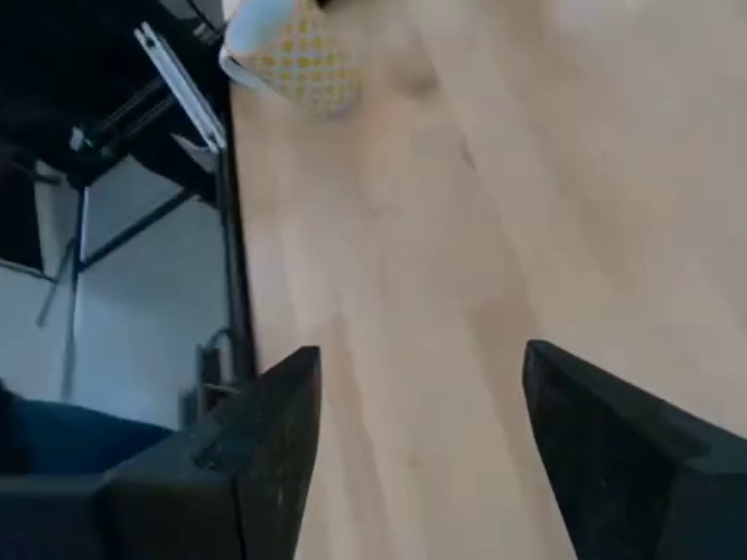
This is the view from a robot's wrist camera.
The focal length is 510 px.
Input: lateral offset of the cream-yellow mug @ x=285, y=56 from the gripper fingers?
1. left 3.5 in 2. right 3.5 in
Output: 1. left 3.5 in
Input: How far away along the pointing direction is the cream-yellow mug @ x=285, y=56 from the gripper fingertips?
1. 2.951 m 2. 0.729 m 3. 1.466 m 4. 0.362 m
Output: 4. 0.362 m
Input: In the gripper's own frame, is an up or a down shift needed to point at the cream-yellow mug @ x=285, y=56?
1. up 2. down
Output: 1. up
